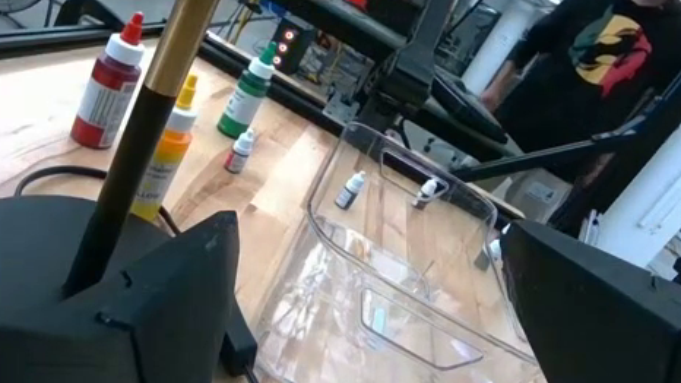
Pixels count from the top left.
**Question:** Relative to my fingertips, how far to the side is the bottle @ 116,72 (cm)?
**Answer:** Around 19.2 cm to the left.

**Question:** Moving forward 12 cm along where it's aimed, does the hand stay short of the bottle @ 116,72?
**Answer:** Yes.

